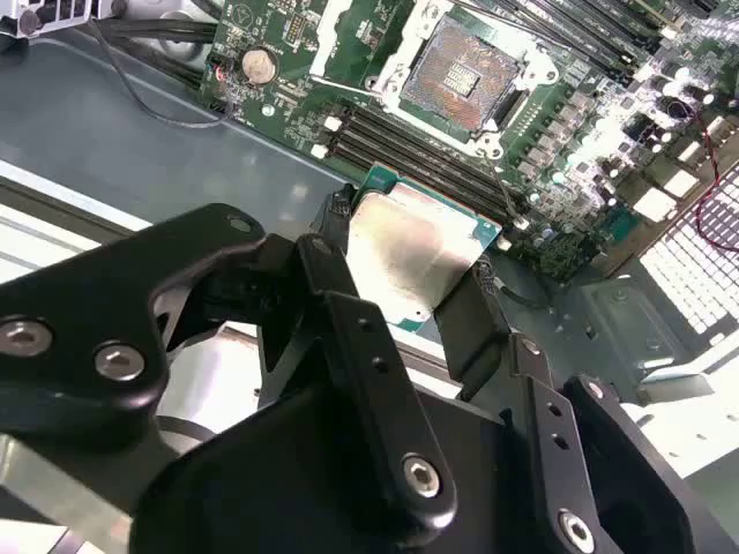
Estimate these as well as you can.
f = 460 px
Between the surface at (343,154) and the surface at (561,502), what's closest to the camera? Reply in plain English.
Of the surface at (343,154) and the surface at (561,502), the one in front from the camera's view is the surface at (561,502).
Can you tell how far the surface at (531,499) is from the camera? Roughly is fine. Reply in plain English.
The estimated depth of the surface at (531,499) from the camera is 7 cm.
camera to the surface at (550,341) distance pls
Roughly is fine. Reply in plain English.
Measured from the camera, the surface at (550,341) is 29 cm away.
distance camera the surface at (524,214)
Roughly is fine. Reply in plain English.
Relative to the camera, the surface at (524,214) sits at a depth of 31 cm.
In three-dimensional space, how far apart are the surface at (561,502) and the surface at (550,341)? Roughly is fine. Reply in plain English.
The direct distance between the surface at (561,502) and the surface at (550,341) works out to 24 cm.
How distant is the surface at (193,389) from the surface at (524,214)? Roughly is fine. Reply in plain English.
Measured point to point, the surface at (524,214) and the surface at (193,389) are 30 cm apart.
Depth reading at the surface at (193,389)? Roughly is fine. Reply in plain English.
In this image, the depth of the surface at (193,389) is roughly 39 cm.
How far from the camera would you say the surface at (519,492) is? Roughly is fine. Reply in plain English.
The depth of the surface at (519,492) is 8 cm.
